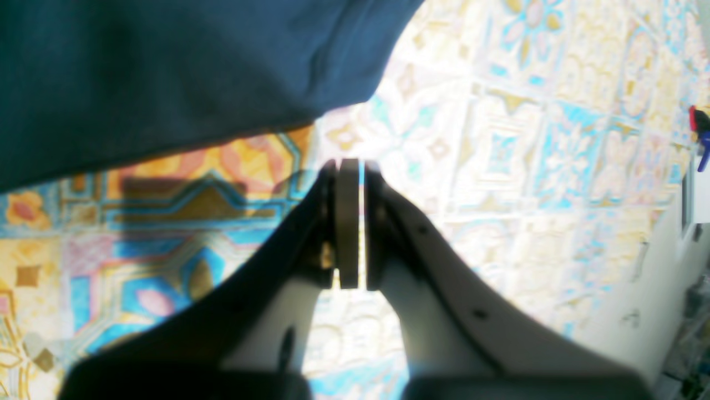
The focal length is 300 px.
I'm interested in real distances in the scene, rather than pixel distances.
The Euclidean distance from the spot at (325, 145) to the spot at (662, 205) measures 18.9 in.
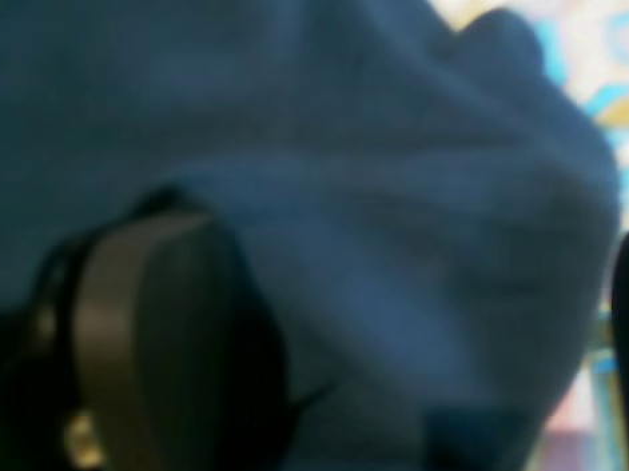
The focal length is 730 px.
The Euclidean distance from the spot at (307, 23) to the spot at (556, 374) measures 3.5 in.
